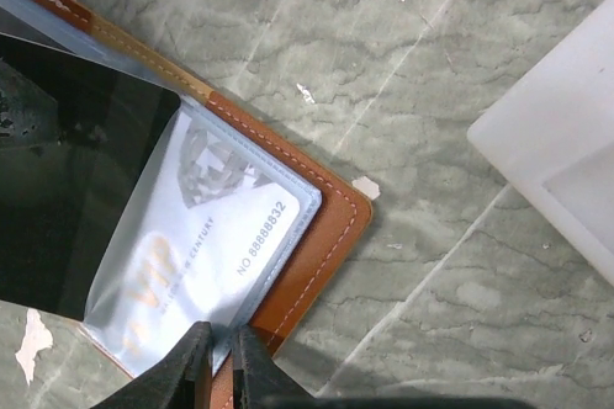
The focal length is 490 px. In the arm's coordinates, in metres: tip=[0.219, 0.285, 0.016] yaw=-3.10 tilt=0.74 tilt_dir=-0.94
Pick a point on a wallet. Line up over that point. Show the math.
Wallet: pixel (344, 216)
Spot straight below the gripper: (243, 321)
Error right in the picture: about 0.032 m
Error up in the picture: about 0.037 m
Picture right, in the arm's axes = (cos(yaw), sin(yaw)) = (cos(-3.10), sin(-3.10)) = (-0.999, -0.042)
Picture up, in the arm's axes = (-sin(yaw), cos(yaw)) = (0.042, -0.999)
Move = error right * picture right + error up * picture up = 0.032 * (-0.999, -0.042) + 0.037 * (0.042, -0.999) = (-0.030, -0.038) m
Goal = tip + move = (0.219, 0.285) + (-0.030, -0.038) = (0.189, 0.247) m
Distance to move = sqrt((-0.030)^2 + (-0.038)^2) = 0.048 m
Lined up to begin with (within 0.02 m)? 0.048 >= 0.02, so no
